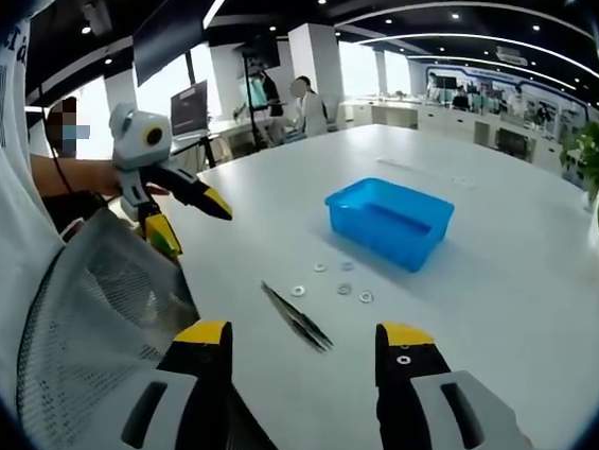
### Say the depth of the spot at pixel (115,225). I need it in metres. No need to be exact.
The depth is 0.23 metres.

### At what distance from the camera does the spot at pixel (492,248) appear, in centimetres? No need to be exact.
I'd estimate 25 centimetres.

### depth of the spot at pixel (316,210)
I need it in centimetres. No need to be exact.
Maybe 41 centimetres.

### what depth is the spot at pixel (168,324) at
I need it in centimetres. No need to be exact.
It's roughly 22 centimetres from the lens.

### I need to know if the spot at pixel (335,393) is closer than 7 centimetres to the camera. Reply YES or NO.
NO

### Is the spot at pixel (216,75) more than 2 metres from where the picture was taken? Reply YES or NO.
YES

